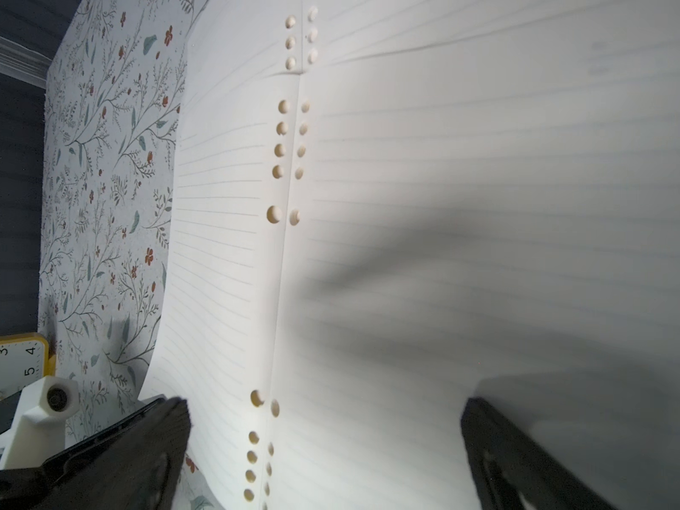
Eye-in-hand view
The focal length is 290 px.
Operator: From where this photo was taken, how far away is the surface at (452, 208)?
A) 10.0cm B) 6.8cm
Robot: A) 10.0cm
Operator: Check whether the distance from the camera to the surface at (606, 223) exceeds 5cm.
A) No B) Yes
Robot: B) Yes
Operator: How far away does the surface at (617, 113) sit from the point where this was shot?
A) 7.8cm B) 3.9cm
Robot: A) 7.8cm
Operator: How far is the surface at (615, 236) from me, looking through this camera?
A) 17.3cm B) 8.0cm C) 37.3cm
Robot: B) 8.0cm
